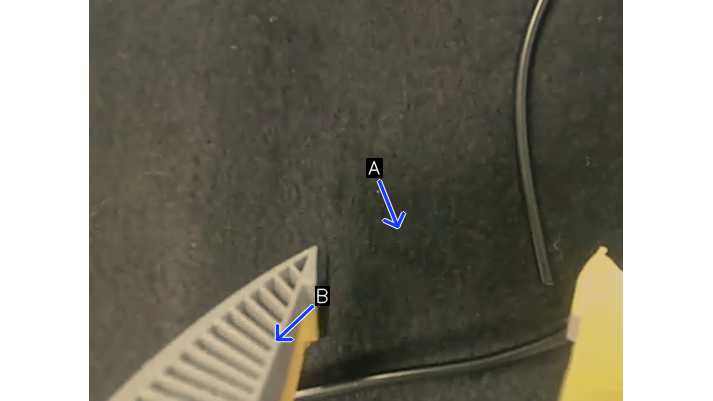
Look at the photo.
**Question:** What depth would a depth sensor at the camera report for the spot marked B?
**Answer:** 99 mm

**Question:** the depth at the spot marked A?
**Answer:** 144 mm

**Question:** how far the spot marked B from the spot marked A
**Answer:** 54 mm

